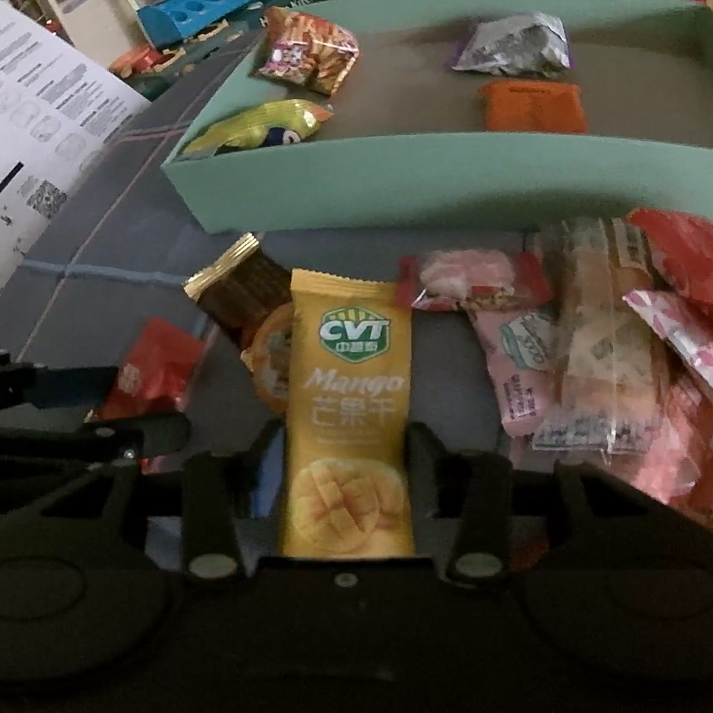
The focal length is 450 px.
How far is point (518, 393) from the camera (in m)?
0.154
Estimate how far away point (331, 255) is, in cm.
23.1
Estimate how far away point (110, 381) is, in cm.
20.0
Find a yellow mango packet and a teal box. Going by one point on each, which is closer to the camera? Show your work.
Yellow mango packet: pixel (348, 506), depth ≈ 12.9 cm
Teal box: pixel (696, 127), depth ≈ 20.9 cm
Depths: 12.9 < 20.9
Closer to the camera: yellow mango packet
